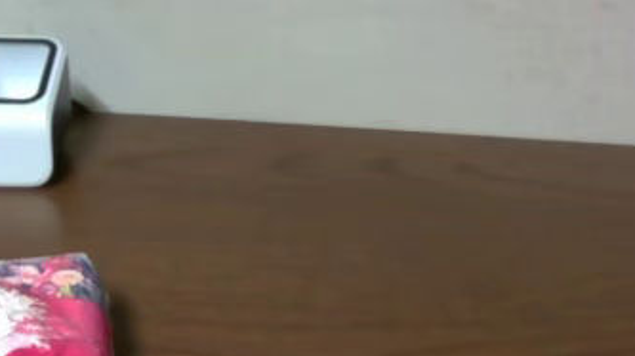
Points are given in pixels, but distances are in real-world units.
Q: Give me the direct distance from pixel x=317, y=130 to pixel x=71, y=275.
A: 0.356 meters
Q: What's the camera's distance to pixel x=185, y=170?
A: I'd estimate 0.510 meters.
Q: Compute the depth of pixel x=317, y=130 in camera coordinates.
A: The depth is 0.608 meters.
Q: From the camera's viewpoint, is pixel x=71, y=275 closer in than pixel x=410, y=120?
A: yes
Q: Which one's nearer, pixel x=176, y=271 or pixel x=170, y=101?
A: Closer: pixel x=176, y=271
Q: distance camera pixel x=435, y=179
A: It's about 0.541 meters away.
